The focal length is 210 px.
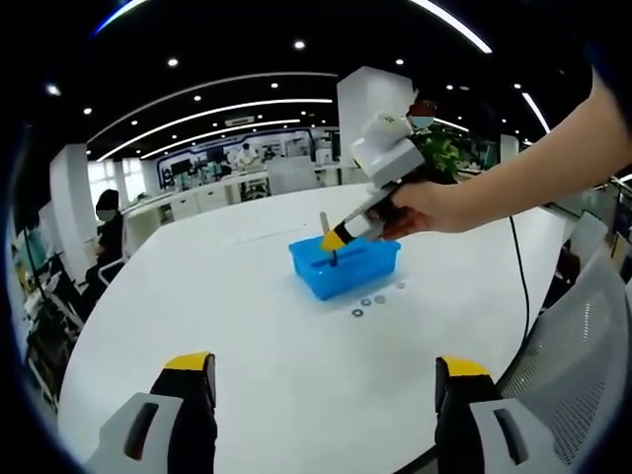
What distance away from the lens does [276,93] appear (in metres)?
3.21

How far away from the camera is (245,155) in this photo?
4290 mm

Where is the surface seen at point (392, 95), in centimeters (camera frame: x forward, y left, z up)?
(227.0, -95.0, 232.8)

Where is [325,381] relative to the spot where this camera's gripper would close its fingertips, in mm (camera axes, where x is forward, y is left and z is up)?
(78, 6, -77)

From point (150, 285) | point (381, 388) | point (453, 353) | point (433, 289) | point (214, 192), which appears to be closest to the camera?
point (381, 388)

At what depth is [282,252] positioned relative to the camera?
46.5 cm

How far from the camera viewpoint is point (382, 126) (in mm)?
179

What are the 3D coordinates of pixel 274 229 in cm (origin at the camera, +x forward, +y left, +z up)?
(60.1, 15.8, 7.5)

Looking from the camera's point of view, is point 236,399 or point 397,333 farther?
point 397,333

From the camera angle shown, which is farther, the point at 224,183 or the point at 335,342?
the point at 224,183

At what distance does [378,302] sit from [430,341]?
0.326 ft

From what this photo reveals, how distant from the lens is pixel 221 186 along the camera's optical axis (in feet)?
7.21

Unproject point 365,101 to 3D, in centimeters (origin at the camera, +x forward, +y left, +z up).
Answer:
(234.9, -55.0, 219.7)

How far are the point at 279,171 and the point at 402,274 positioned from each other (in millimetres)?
1519

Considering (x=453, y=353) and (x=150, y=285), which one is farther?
(x=150, y=285)

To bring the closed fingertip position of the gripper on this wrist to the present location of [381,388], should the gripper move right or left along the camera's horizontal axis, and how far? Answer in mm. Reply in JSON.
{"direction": "right", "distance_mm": 53}

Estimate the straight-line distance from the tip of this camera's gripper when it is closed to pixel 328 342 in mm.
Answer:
137

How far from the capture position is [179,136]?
11.604 ft

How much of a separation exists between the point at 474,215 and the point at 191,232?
0.83 metres

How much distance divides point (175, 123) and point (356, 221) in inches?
210.50

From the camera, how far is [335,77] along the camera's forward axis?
2.80m

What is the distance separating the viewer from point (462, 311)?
10.16 inches

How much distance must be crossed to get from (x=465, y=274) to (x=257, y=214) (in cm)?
70.7

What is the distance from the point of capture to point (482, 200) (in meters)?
0.16

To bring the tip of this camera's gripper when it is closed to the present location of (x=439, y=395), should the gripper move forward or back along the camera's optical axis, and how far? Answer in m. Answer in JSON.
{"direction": "back", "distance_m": 0.045}

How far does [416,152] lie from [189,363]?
0.823 ft

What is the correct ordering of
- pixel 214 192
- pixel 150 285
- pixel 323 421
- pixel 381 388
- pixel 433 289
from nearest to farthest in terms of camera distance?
pixel 323 421 < pixel 381 388 < pixel 433 289 < pixel 150 285 < pixel 214 192
